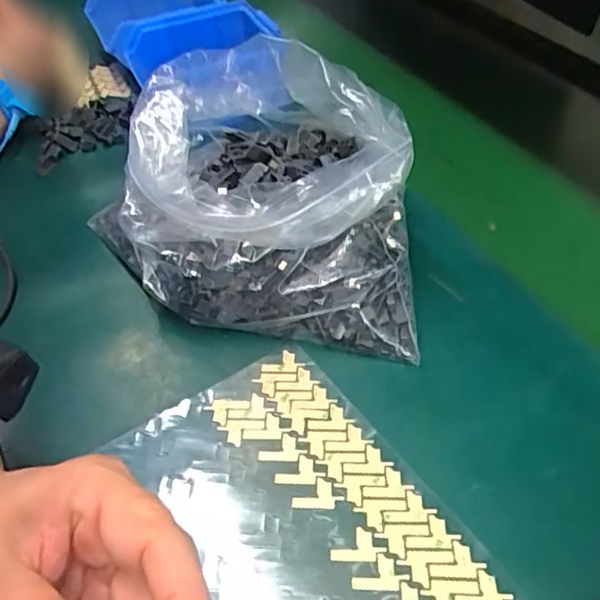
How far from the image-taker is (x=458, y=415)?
1.139ft

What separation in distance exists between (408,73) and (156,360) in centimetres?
47.3

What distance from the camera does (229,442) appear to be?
0.34 metres

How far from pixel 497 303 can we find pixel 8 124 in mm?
441

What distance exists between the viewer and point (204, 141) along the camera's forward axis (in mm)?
429

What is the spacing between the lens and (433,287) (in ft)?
1.38

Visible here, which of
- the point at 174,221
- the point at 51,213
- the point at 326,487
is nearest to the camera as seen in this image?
the point at 326,487

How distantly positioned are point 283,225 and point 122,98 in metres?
0.35

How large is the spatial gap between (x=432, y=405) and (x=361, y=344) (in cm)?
5.6

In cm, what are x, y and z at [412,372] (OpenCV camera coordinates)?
(7.0, 4.5, 37.2)

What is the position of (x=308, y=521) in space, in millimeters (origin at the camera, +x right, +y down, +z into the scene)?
(4, 113, 306)

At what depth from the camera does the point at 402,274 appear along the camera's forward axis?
0.40 m

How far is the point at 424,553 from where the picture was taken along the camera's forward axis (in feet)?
0.95

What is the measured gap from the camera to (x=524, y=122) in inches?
27.56

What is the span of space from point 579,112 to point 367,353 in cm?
43.5

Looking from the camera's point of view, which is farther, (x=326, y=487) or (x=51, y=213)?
(x=51, y=213)

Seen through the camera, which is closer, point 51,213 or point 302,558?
point 302,558

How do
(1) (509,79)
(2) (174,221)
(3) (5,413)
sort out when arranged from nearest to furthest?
(3) (5,413)
(2) (174,221)
(1) (509,79)

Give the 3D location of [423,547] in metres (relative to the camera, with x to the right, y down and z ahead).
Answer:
(0.060, 0.121, 0.294)

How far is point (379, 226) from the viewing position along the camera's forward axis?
1.327 feet

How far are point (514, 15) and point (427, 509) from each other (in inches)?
25.93

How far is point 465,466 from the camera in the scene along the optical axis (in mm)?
324

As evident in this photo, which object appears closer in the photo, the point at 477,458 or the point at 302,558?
the point at 302,558
